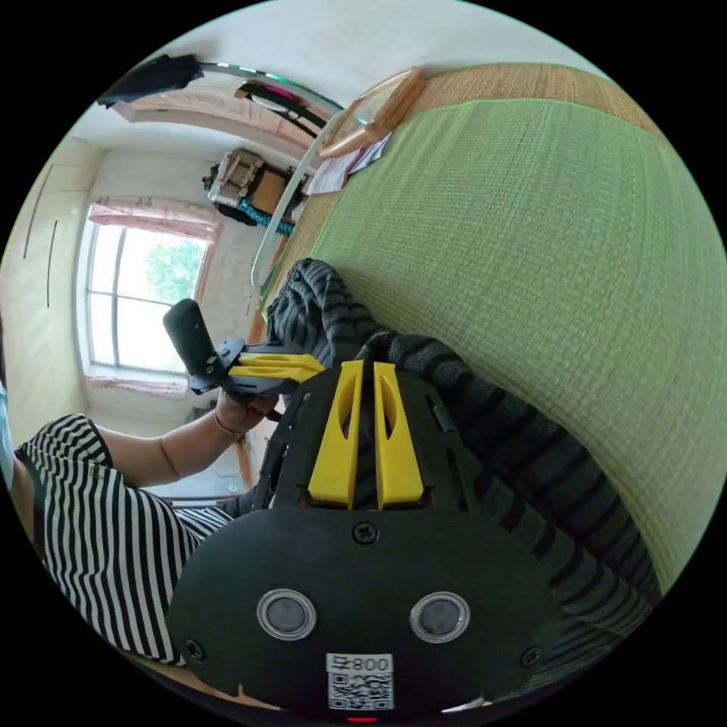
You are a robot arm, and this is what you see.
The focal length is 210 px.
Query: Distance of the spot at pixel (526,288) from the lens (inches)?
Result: Approx. 9.5 inches
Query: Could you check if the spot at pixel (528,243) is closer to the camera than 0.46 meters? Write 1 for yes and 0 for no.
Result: 1
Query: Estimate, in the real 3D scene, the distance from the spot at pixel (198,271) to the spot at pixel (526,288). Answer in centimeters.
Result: Approx. 486.9 centimeters
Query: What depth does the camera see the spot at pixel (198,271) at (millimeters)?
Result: Approx. 3095 millimeters
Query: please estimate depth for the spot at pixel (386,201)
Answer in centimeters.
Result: Approx. 48.3 centimeters
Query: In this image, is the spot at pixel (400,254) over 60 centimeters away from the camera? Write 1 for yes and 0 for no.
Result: 0
